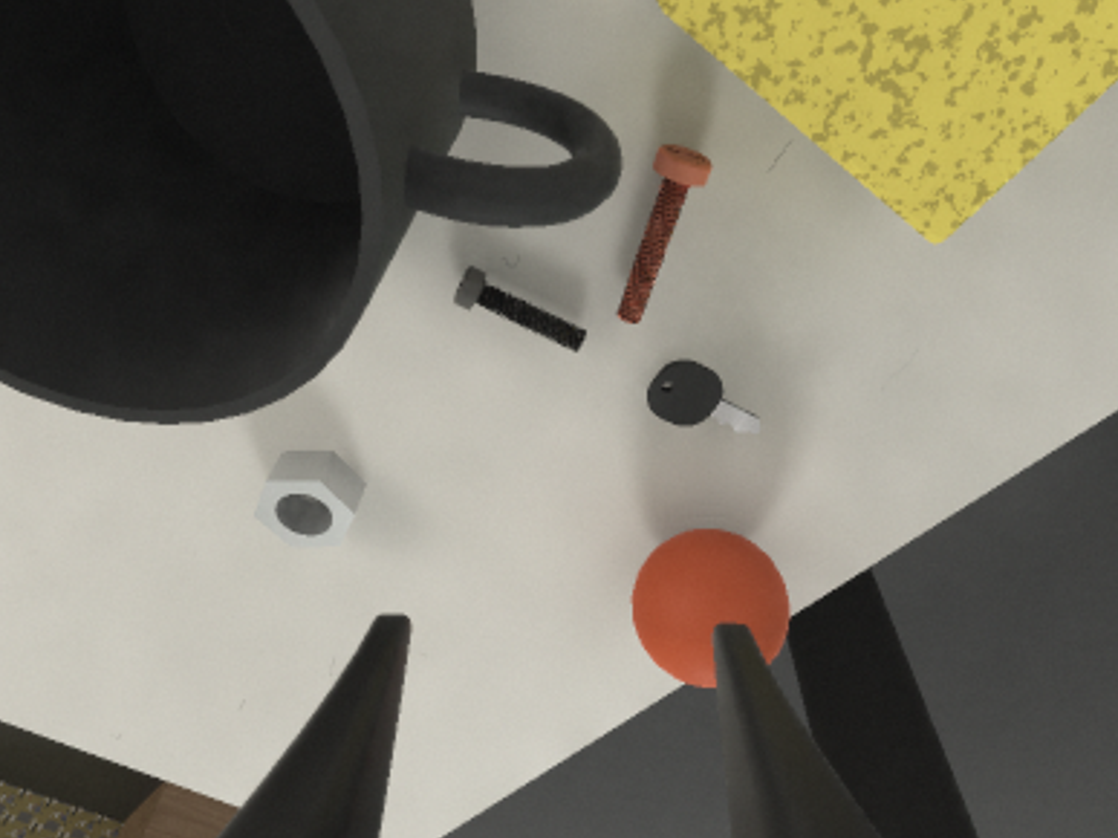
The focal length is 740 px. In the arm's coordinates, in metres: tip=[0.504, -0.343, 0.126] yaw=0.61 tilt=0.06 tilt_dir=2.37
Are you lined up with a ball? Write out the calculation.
Ball: at (706, 596)
Where the gripper would land: (578, 247)
Error right in the picture ≈ 0.047 m
Error up in the picture ≈ -0.101 m
Picture right, in the arm's axes = (cos(yaw), sin(yaw)) = (cos(0.61), sin(0.61)) = (0.820, 0.573)
Picture up, in the arm's axes = (-sin(yaw), cos(yaw)) = (-0.573, 0.820)
Move = error right × picture right + error up × picture up = 0.047 × (0.820, 0.573) + (-0.101) × (-0.573, 0.820) = (0.096, -0.056) m
New position = tip + move = (0.504, -0.343) + (0.096, -0.056) = (0.600, -0.399) m
Length of the move = √(0.096² + (-0.056)²) = 0.111 m
Lined up (within 0.02 m)? 0.111 ≥ 0.02, so no
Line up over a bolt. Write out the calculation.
Bolt: at (518, 310)
Where the gripper would land: (578, 247)
Error right in the picture ≈ -0.017 m
Error up in the picture ≈ -0.017 m
Picture right, in the arm's axes = (cos(yaw), sin(yaw)) = (cos(0.61), sin(0.61)) = (0.820, 0.573)
Picture up, in the arm's axes = (-sin(yaw), cos(yaw)) = (-0.573, 0.820)
Move = error right × picture right + error up × picture up = -0.017 × (0.820, 0.573) + (-0.017) × (-0.573, 0.820) = (-0.004, -0.024) m
New position = tip + move = (0.504, -0.343) + (-0.004, -0.024) = (0.500, -0.367) m
Length of the move = √((-0.004)² + (-0.024)²) = 0.024 m
Lined up to begin with (within 0.02 m)? 0.024 ≥ 0.02, so no
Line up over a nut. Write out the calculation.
Nut: at (301, 512)
Where the gripper would land: (578, 247)
Error right in the picture ≈ -0.101 m
Error up in the picture ≈ -0.105 m
Picture right, in the arm's axes = (cos(yaw), sin(yaw)) = (cos(0.61), sin(0.61)) = (0.820, 0.573)
Picture up, in the arm's axes = (-sin(yaw), cos(yaw)) = (-0.573, 0.820)
Move = error right × picture right + error up × picture up = -0.101 × (0.820, 0.573) + (-0.105) × (-0.573, 0.820) = (-0.023, -0.144) m
New position = tip + move = (0.504, -0.343) + (-0.023, -0.144) = (0.481, -0.487) m
Length of the move = √((-0.023)² + (-0.144)²) = 0.146 m
Lined up to begin with (within 0.02 m)? 0.146 ≥ 0.02, so no
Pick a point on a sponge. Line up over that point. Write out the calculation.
Sponge: at (908, 24)
Where the gripper would land: (578, 247)
Error right in the picture ≈ 0.064 m
Error up in the picture ≈ 0.066 m
Picture right, in the arm's axes = (cos(yaw), sin(yaw)) = (cos(0.61), sin(0.61)) = (0.820, 0.573)
Picture up, in the arm's axes = (-sin(yaw), cos(yaw)) = (-0.573, 0.820)
Move = error right × picture right + error up × picture up = 0.064 × (0.820, 0.573) + 0.066 × (-0.573, 0.820) = (0.015, 0.091) m
New position = tip + move = (0.504, -0.343) + (0.015, 0.091) = (0.519, -0.252) m
Length of the move = √(0.015² + 0.091²) = 0.092 m
Lined up to begin with (within 0.02 m)? 0.092 ≥ 0.02, so no
